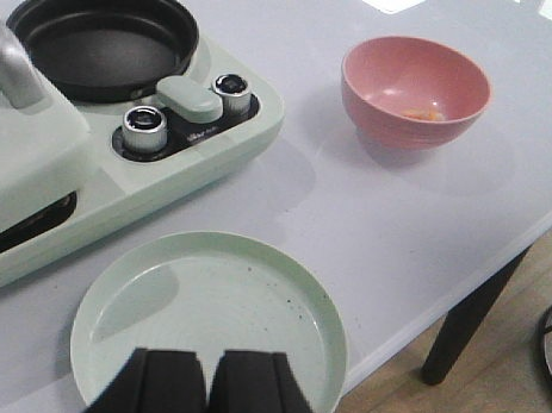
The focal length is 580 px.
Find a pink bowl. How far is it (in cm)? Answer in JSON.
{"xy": [415, 94], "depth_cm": 58.1}
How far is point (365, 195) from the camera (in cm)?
51.6
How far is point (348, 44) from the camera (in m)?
0.667
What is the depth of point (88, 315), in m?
0.402
